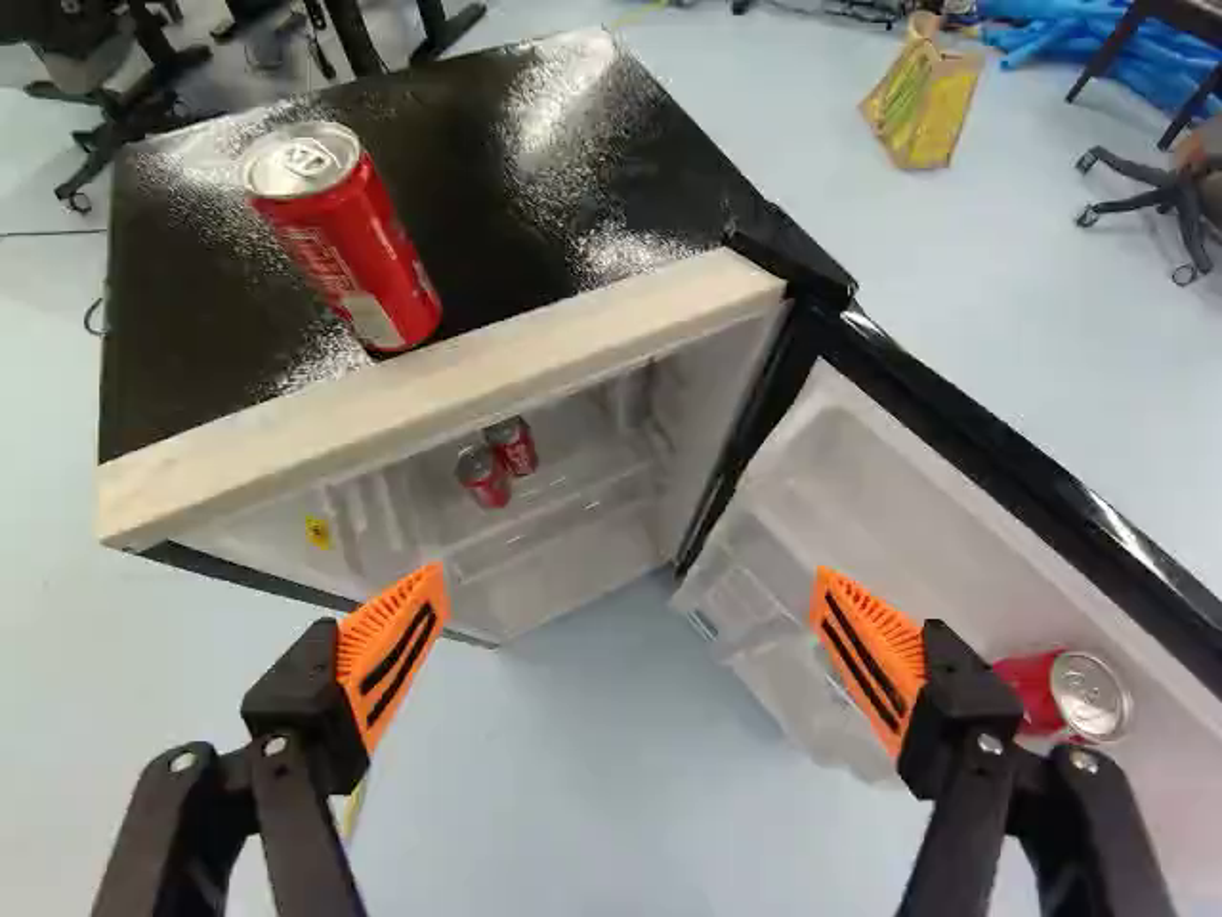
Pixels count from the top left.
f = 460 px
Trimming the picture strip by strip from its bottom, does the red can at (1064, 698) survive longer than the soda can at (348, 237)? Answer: no
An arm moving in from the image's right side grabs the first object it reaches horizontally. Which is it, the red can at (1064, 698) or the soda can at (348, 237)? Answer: the red can
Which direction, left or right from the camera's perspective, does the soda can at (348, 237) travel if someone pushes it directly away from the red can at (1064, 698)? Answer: left
